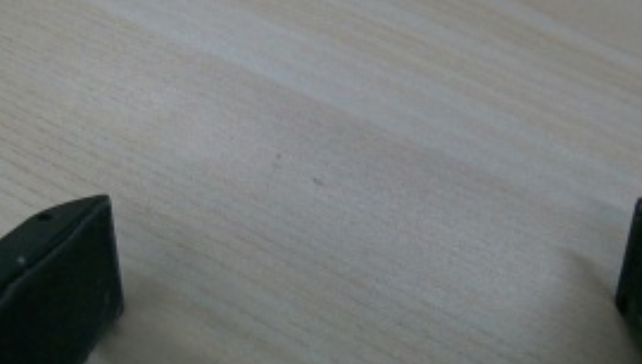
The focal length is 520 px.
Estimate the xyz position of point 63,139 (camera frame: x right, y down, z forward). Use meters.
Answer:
(-0.058, -0.010, 0.115)

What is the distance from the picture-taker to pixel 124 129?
11.6 centimetres

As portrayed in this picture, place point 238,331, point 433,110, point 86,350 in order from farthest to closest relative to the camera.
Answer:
point 433,110 → point 238,331 → point 86,350

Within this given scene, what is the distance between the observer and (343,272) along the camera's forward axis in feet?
0.333

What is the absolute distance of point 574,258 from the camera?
0.336ft

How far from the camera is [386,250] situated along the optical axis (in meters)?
0.103

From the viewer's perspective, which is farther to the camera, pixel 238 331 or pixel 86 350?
pixel 238 331

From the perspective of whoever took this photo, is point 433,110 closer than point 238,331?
No

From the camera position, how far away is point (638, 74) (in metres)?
0.122

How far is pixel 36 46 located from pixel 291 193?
0.246 feet

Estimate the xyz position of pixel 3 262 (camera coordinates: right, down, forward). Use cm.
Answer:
(-3.9, 1.0, 6.3)

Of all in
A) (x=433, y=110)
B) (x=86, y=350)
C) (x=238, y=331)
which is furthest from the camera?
(x=433, y=110)

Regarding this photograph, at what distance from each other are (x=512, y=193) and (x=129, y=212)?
0.263 ft

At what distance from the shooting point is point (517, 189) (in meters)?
0.109

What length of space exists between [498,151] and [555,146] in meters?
0.013

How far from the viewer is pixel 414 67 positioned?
0.123 meters

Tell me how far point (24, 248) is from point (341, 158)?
6.4cm

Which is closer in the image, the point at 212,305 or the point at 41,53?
the point at 212,305

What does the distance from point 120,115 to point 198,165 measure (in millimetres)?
23

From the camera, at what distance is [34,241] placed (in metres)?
0.068

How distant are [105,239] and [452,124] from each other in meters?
0.076

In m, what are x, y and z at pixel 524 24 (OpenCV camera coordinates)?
(0.051, -0.039, 0.129)

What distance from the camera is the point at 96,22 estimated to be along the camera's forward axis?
130 mm
